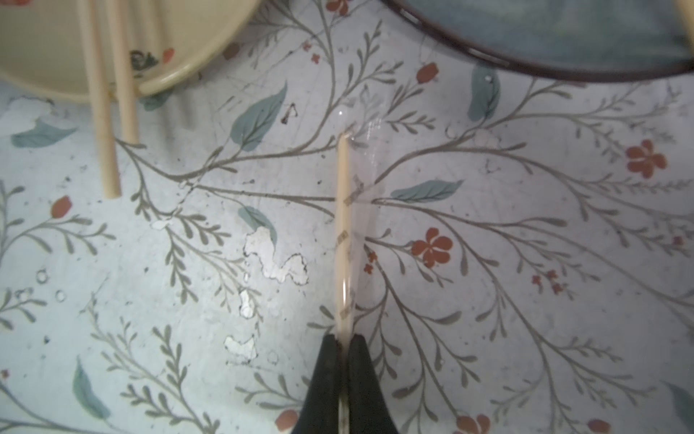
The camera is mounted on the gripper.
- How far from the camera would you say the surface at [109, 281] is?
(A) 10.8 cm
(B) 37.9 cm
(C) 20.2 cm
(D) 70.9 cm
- (A) 10.8 cm
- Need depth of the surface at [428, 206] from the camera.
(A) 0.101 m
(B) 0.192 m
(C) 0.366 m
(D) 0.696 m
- (A) 0.101 m
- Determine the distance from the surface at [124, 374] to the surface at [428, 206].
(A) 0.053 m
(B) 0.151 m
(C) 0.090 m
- (B) 0.151 m
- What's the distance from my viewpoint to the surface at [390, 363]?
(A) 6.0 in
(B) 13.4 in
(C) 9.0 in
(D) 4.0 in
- (D) 4.0 in
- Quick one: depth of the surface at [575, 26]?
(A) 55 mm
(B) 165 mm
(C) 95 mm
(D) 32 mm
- (C) 95 mm
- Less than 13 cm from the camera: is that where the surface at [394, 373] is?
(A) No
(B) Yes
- (B) Yes
